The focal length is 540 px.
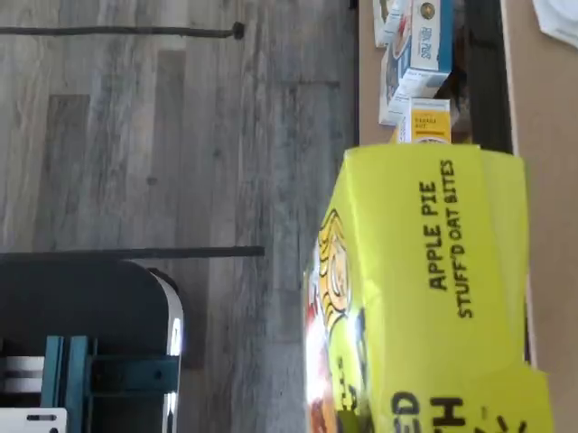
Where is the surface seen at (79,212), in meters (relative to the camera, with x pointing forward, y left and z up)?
(1.033, 0.409, 0.026)

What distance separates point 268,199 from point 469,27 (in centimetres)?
69.0

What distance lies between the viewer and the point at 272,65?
1117mm

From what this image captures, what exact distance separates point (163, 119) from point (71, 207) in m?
0.245

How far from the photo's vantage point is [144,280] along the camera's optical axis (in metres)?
0.667

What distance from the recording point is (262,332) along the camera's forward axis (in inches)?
38.63

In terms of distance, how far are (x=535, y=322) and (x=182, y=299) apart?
0.790 metres

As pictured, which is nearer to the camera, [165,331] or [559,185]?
[559,185]

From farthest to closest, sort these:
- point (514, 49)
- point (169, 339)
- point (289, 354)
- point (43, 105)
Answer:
1. point (43, 105)
2. point (289, 354)
3. point (169, 339)
4. point (514, 49)

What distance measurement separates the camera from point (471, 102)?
374 millimetres

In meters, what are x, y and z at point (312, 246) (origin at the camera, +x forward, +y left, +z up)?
(1.022, -0.031, -0.038)

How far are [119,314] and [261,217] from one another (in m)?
0.425

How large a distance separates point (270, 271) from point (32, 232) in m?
0.448

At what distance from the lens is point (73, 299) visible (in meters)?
0.658

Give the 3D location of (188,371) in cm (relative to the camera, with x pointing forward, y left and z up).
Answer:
(96.2, 19.1, -25.5)

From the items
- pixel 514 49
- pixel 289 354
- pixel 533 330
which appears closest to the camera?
pixel 533 330

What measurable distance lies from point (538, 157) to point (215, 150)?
82.9cm

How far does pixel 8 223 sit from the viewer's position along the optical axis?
3.362 ft

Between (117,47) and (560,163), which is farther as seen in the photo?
(117,47)

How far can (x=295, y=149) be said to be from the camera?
1072mm

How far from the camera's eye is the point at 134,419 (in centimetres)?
62.6

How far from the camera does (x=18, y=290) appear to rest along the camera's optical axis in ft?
2.162

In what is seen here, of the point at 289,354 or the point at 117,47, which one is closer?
the point at 289,354
